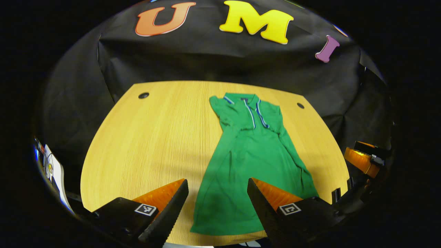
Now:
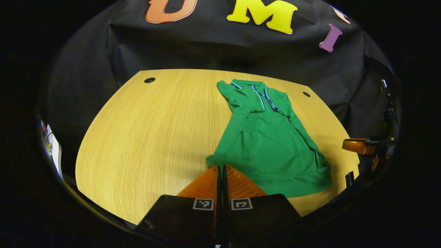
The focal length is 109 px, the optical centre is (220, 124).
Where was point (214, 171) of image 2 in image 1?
moved
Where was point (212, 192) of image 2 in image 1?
on the gripper
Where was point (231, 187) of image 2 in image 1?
on the gripper
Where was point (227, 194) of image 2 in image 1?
on the gripper
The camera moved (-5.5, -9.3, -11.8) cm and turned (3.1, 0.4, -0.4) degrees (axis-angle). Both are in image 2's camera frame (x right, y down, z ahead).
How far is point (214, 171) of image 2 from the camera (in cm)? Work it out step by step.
Match in image 1: it moved, so can't triangulate
Estimated depth: about 12.4 cm
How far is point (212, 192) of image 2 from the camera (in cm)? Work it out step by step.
Match in image 1: it moves with the camera, so can't triangulate
Estimated depth: about 8.2 cm
